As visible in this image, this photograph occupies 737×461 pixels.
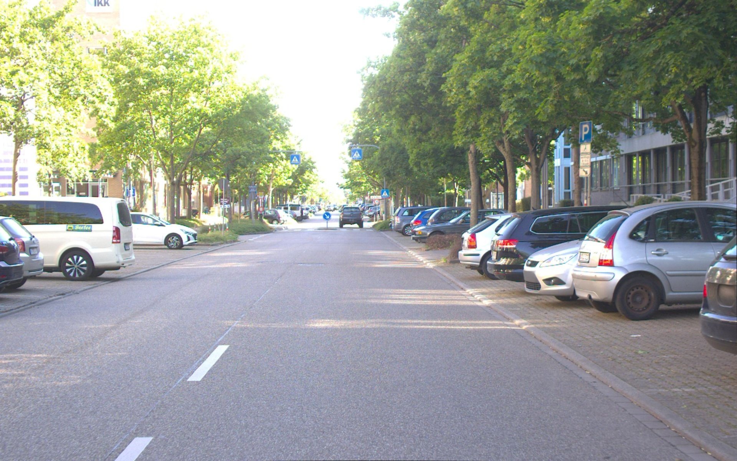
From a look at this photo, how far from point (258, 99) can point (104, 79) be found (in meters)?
7.76

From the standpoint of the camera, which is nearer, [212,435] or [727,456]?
[727,456]

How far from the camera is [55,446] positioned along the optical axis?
851cm

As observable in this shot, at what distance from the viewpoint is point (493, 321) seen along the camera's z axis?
690 inches

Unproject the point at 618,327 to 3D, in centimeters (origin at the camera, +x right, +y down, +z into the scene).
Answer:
(315, 126, 1637)

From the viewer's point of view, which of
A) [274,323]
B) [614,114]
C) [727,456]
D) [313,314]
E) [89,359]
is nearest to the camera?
[727,456]

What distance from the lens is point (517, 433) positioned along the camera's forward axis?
29.7 feet

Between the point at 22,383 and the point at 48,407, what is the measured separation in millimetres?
1601

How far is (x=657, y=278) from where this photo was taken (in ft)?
55.8

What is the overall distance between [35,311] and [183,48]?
39236mm

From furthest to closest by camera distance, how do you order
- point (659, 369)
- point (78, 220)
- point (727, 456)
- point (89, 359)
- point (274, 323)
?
point (78, 220) > point (274, 323) > point (89, 359) > point (659, 369) > point (727, 456)

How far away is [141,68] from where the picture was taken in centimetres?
5673

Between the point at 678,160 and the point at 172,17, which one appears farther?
the point at 678,160

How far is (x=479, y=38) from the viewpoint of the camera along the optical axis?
115ft

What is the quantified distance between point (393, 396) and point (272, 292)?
12533mm

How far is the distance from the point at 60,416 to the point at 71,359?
12.7 ft

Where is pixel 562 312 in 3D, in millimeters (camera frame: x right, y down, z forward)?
(2765, 1217, 18510)

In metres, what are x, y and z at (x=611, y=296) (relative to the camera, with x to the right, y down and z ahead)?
(3.20, 0.91, 17.13)

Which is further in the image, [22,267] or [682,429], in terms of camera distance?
[22,267]

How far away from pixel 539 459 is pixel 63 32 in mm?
47988

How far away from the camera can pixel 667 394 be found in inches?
421

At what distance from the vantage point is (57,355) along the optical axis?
46.2 ft

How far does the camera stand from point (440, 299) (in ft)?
71.9
